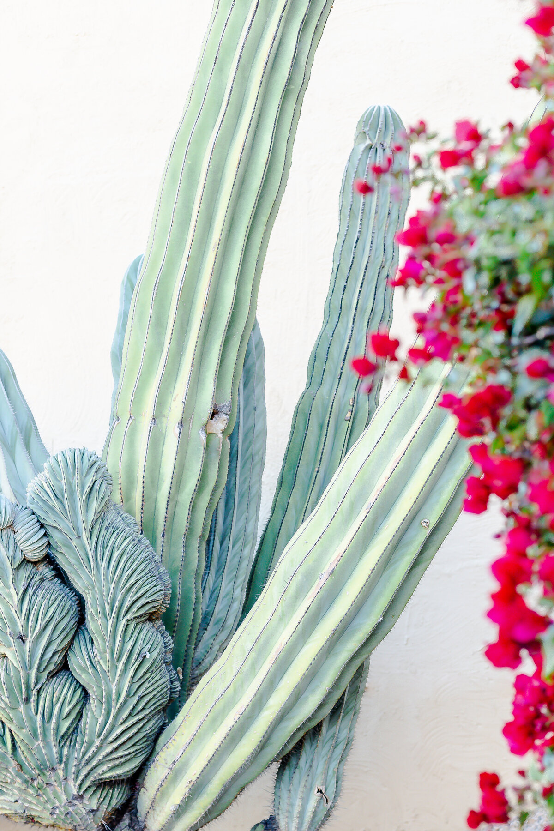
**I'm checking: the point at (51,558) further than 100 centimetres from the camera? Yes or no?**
yes

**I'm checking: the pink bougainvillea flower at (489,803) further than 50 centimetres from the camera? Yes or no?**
yes

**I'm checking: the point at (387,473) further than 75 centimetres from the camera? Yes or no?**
yes

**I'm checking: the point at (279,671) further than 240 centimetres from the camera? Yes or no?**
no

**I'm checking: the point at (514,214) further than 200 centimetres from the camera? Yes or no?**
no

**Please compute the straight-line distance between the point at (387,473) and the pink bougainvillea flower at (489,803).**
~62.2 centimetres

